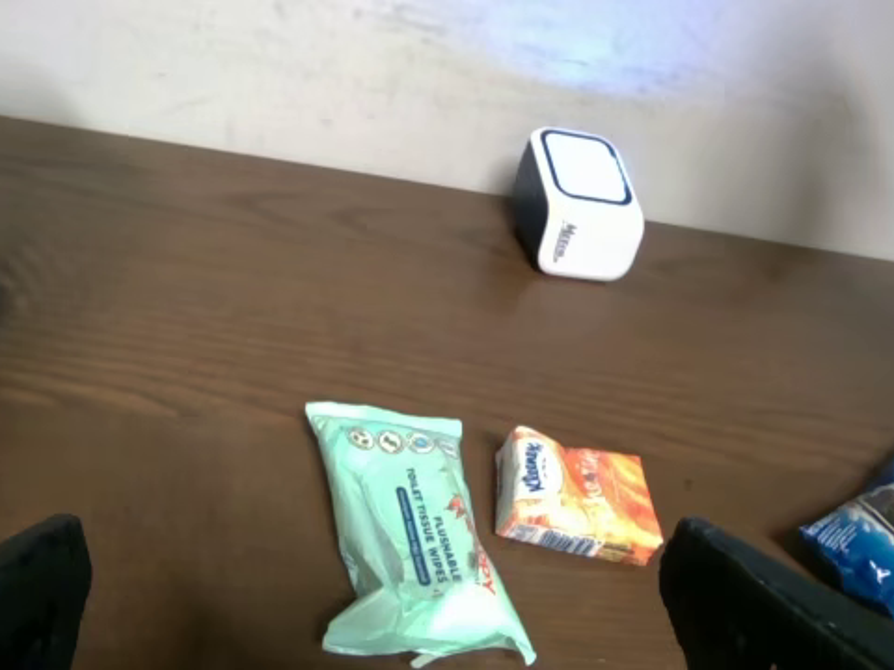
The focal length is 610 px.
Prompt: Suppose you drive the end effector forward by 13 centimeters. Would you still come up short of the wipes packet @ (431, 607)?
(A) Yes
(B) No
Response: B

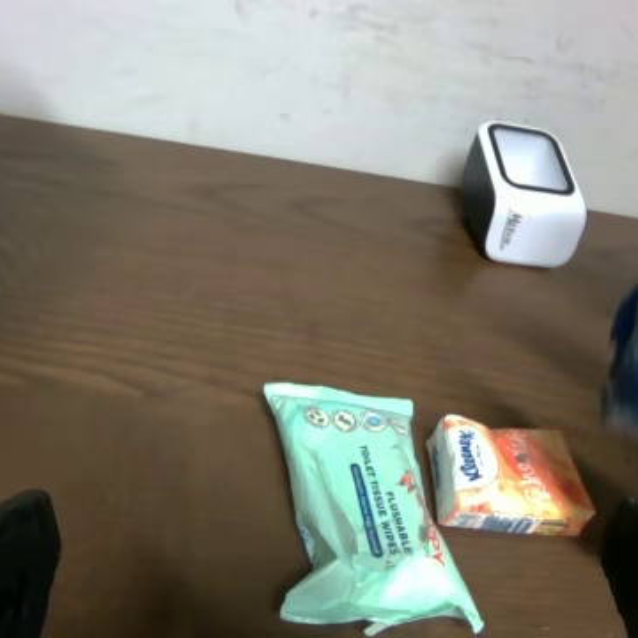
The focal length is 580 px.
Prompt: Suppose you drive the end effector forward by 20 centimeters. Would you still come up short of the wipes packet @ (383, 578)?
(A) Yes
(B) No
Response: B

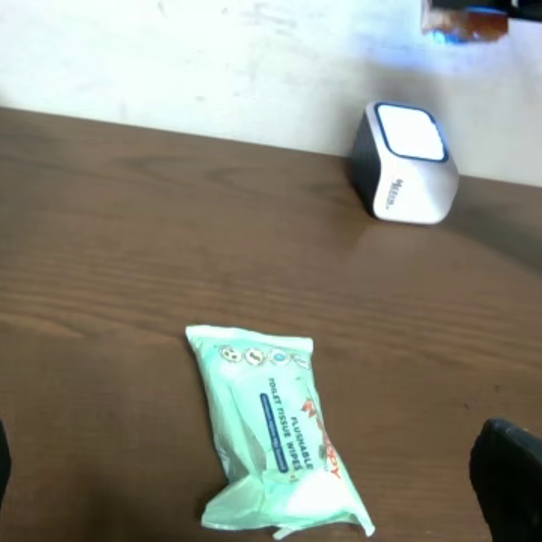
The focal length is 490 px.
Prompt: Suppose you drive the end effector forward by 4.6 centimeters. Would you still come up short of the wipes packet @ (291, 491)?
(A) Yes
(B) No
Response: A

